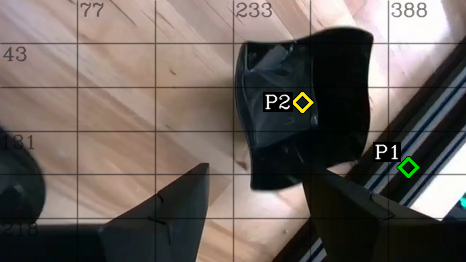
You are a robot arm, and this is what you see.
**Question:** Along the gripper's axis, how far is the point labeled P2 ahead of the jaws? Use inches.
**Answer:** Approximately 2 inches.

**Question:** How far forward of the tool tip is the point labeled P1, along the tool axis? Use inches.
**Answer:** About 4 inches.

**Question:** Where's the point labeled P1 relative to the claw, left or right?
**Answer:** Right for the point labeled P1.

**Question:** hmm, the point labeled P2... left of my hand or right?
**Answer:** Hmm, right.

